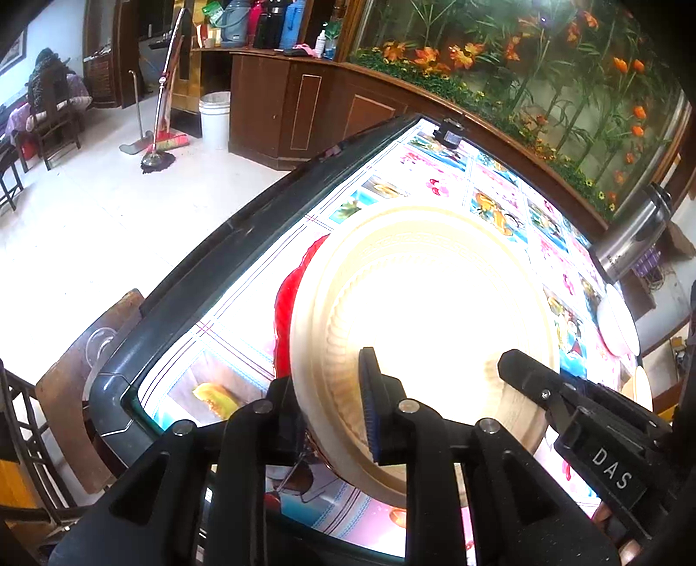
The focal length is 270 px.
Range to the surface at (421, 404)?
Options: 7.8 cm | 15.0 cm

7.8 cm

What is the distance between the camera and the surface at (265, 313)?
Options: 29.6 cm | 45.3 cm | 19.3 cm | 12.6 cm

19.3 cm

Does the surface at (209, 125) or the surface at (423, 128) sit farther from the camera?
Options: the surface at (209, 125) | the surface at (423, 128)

the surface at (209, 125)

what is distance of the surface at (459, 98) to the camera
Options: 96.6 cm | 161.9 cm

96.6 cm

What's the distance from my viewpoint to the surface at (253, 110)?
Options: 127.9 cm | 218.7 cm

127.9 cm

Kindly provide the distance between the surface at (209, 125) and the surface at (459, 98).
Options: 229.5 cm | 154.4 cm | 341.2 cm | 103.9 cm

154.4 cm

